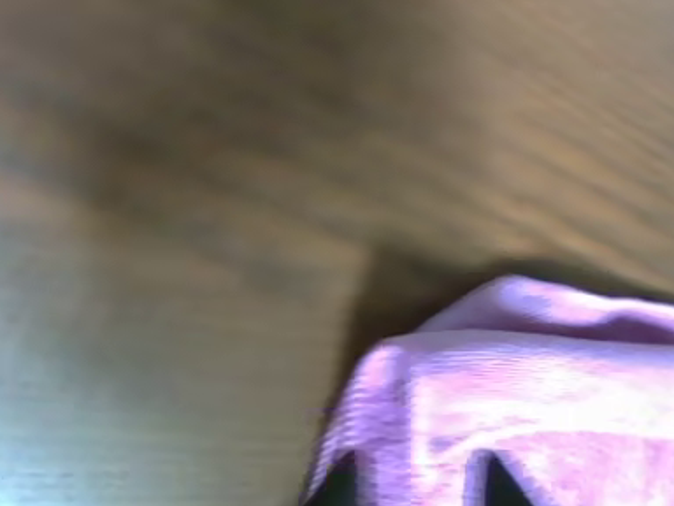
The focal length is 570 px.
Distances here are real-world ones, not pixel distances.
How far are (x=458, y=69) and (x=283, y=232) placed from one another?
0.258 feet

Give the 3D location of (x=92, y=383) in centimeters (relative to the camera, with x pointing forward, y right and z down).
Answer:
(14.9, -6.0, 3.3)

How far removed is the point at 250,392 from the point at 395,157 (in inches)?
3.25

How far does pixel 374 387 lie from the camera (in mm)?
163

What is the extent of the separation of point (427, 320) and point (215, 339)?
2.73 inches

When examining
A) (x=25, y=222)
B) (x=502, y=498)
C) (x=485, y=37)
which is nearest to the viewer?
(x=502, y=498)

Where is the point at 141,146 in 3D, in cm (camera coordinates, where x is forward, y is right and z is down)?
(14.8, -4.7, -2.6)

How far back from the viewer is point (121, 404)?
15.3cm

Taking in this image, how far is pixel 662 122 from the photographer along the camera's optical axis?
0.230 meters

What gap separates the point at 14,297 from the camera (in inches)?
5.54

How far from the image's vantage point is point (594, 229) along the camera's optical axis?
219 millimetres

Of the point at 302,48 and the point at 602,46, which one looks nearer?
the point at 302,48

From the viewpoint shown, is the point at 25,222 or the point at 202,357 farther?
the point at 202,357

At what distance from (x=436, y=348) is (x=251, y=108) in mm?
84

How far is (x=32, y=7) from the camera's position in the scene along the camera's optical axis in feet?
0.446

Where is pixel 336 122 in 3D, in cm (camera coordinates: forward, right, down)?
(16.8, 0.0, -3.8)

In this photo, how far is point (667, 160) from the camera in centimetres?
23.4

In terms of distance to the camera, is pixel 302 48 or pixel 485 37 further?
pixel 485 37

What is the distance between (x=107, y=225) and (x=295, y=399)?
0.071 m

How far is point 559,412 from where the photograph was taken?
193 millimetres

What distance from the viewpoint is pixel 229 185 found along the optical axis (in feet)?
0.517

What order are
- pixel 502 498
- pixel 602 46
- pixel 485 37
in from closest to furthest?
pixel 502 498 → pixel 485 37 → pixel 602 46

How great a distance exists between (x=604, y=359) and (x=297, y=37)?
0.153 metres
